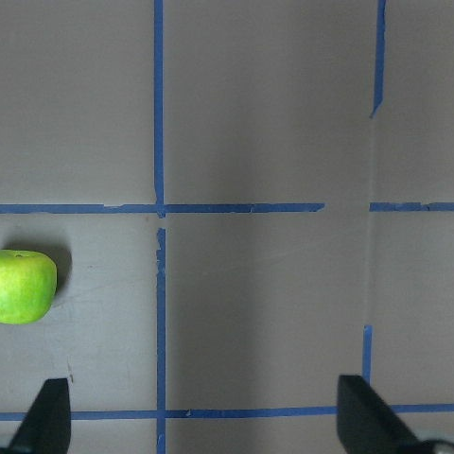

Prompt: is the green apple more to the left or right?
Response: Left.

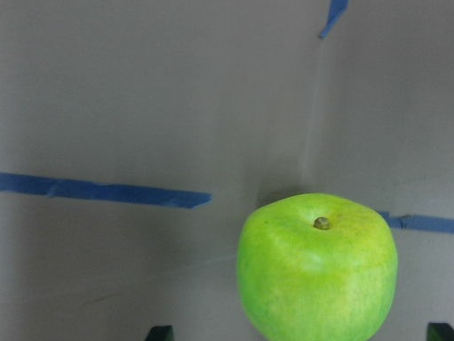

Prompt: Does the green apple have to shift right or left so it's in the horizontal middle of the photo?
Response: Left.

